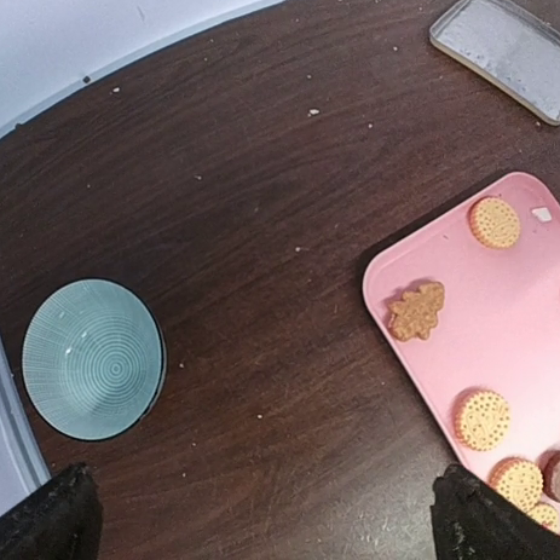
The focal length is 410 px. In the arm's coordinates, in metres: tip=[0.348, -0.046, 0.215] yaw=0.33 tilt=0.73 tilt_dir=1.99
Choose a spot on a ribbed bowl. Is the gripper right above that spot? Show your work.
Ribbed bowl: at (94, 351)
Going straight down, the gripper lands at: (288, 436)
Gap right in the picture ≈ -0.146 m
Gap up in the picture ≈ 0.059 m
Picture right, in the arm's axes = (cos(yaw), sin(yaw)) = (cos(0.33), sin(0.33)) = (0.946, 0.324)
Picture up, in the arm's axes = (-sin(yaw), cos(yaw)) = (-0.324, 0.946)
Move = gap right × picture right + gap up × picture up = -0.146 × (0.946, 0.324) + 0.059 × (-0.324, 0.946) = (-0.157, 0.009) m
New position = tip + move = (0.348, -0.046) + (-0.157, 0.009) = (0.191, -0.037) m
Distance to move = √((-0.157)² + 0.009²) = 0.157 m
Lined up (within 0.02 m)? 0.157 ≥ 0.02, so no
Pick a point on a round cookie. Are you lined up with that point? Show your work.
Round cookie: at (495, 221)
Going straight down, the gripper lands at: (288, 436)
Gap right in the picture ≈ 0.183 m
Gap up in the picture ≈ 0.167 m
Picture right, in the arm's axes = (cos(yaw), sin(yaw)) = (cos(0.33), sin(0.33)) = (0.946, 0.324)
Picture up, in the arm's axes = (-sin(yaw), cos(yaw)) = (-0.324, 0.946)
Move = gap right × picture right + gap up × picture up = 0.183 × (0.946, 0.324) + 0.167 × (-0.324, 0.946) = (0.119, 0.217) m
New position = tip + move = (0.348, -0.046) + (0.119, 0.217) = (0.467, 0.171) m
Distance to move = √(0.119² + 0.217²) = 0.247 m
Lined up (within 0.02 m)? 0.247 ≥ 0.02, so no
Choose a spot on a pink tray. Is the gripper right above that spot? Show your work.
Pink tray: at (508, 339)
Going straight down, the gripper lands at: (288, 436)
Gap right in the picture ≈ 0.185 m
Gap up in the picture ≈ 0.068 m
Picture right, in the arm's axes = (cos(yaw), sin(yaw)) = (cos(0.33), sin(0.33)) = (0.946, 0.324)
Picture up, in the arm's axes = (-sin(yaw), cos(yaw)) = (-0.324, 0.946)
Move = gap right × picture right + gap up × picture up = 0.185 × (0.946, 0.324) + 0.068 × (-0.324, 0.946) = (0.153, 0.124) m
New position = tip + move = (0.348, -0.046) + (0.153, 0.124) = (0.501, 0.078) m
Distance to move = √(0.153² + 0.124²) = 0.197 m
Lined up (within 0.02 m)? 0.197 ≥ 0.02, so no
